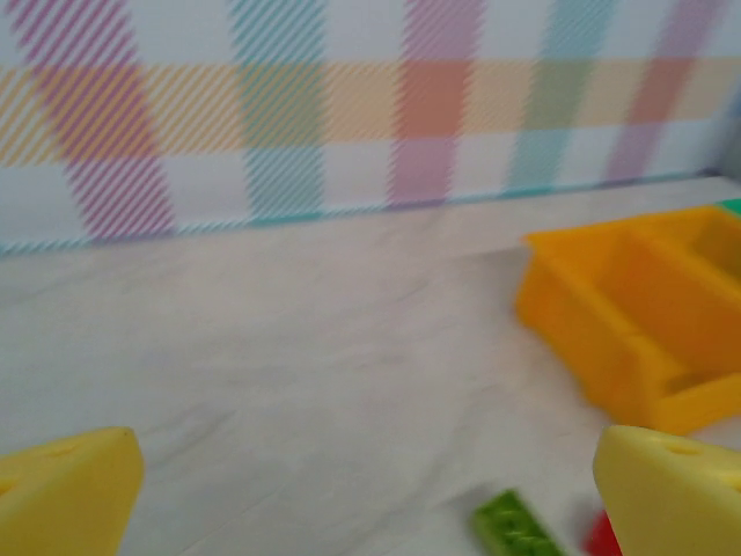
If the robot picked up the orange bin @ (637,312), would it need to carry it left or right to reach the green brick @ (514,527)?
left
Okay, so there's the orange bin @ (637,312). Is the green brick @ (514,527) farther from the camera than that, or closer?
closer
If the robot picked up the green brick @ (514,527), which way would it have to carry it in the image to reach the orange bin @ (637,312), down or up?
up
